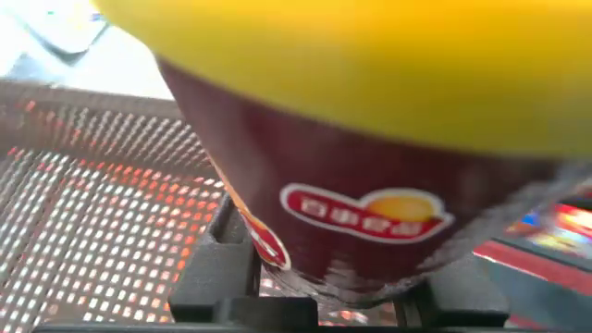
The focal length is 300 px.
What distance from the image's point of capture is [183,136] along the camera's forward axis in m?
0.252

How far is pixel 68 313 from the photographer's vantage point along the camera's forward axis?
0.835ft
